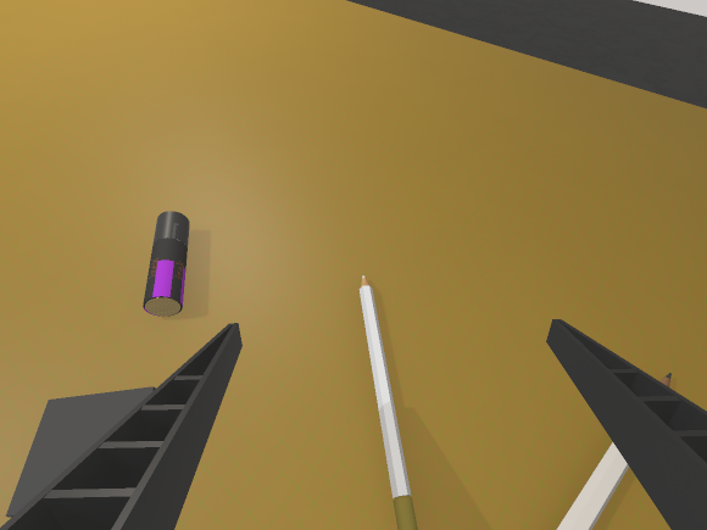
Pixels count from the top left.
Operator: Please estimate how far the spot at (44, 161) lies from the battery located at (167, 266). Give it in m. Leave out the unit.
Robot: 0.175
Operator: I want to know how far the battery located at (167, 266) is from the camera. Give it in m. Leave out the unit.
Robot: 0.200
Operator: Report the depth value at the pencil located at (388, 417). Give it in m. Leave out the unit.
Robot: 0.161
